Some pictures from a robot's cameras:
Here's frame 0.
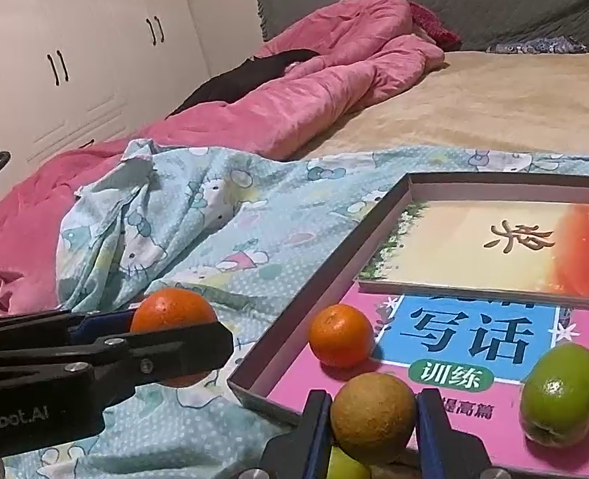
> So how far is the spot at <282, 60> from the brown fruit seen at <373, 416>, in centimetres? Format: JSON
{"result_cm": 159.8}
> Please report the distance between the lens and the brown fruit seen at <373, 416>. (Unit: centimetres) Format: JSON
{"result_cm": 9.8}
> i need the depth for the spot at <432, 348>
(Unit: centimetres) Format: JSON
{"result_cm": 23.5}
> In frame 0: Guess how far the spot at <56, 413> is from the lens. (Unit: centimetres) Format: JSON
{"result_cm": 8.5}
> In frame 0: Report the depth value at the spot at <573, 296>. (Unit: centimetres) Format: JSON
{"result_cm": 21.6}
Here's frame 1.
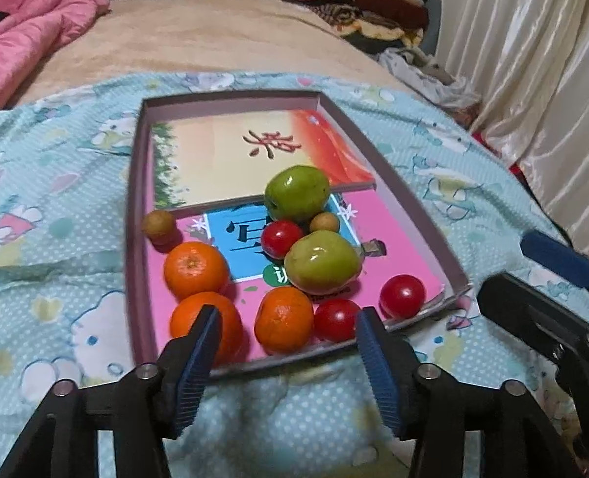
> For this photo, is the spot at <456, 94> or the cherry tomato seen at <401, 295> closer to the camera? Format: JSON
{"result": "cherry tomato seen at <401, 295>"}
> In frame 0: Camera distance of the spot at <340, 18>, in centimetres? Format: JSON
{"result_cm": 167.8}
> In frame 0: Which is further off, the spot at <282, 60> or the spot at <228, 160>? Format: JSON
{"result": "spot at <282, 60>"}
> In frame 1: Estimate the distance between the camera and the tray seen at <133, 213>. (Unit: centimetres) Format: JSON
{"result_cm": 19.9}
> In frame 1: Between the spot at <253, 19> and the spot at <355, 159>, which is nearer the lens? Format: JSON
{"result": "spot at <355, 159>"}
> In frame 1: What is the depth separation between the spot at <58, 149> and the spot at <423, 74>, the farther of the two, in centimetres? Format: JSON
{"result_cm": 93.9}
